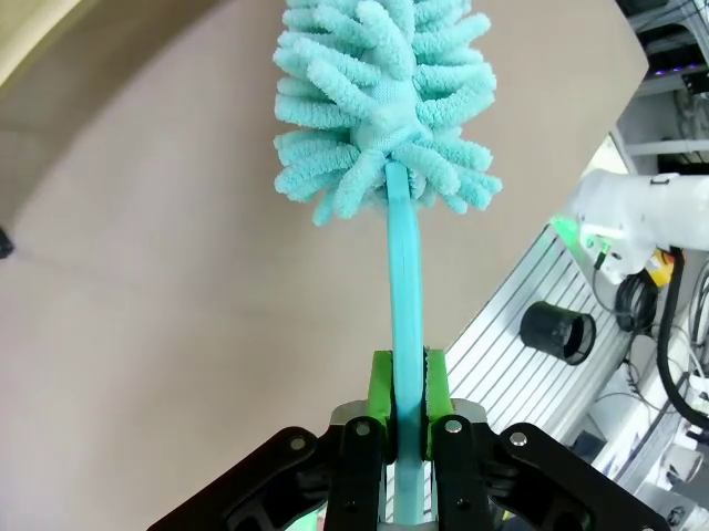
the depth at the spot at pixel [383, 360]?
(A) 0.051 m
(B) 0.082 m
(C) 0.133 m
C

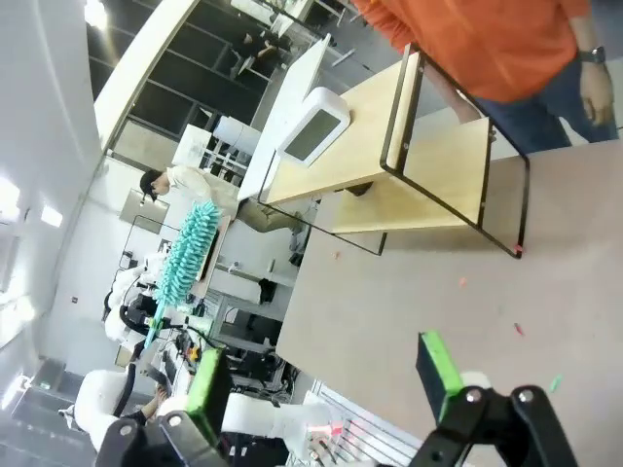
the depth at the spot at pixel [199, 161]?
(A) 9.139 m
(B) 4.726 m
B

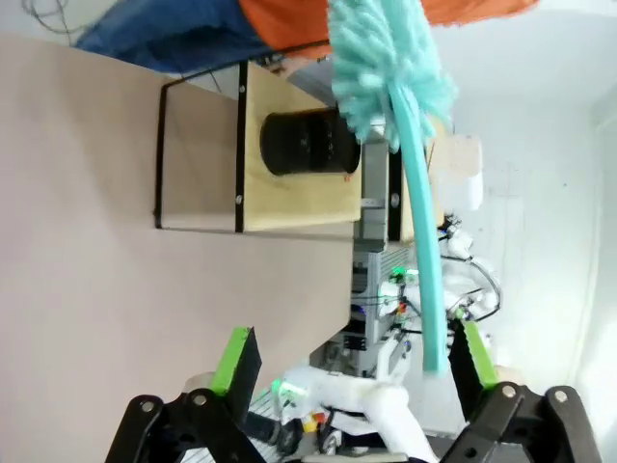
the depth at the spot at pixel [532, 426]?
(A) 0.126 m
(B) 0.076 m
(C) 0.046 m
B

